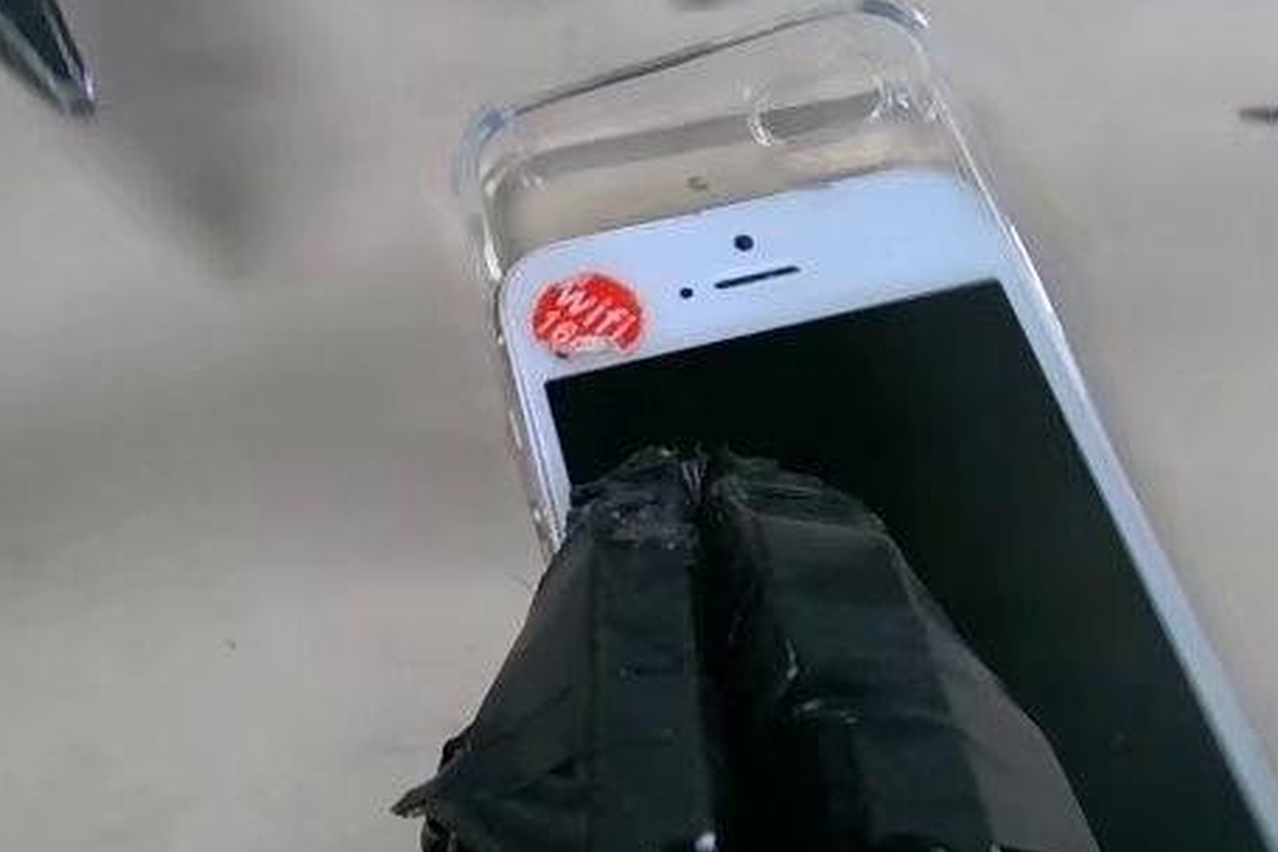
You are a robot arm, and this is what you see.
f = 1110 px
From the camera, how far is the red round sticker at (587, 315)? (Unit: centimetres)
11.9
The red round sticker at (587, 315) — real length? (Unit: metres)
0.012
